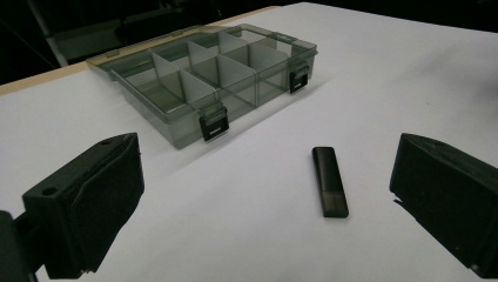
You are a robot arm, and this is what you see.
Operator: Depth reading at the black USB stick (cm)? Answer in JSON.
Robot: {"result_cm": 17.6}
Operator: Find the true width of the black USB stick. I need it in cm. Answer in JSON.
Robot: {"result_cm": 1.6}
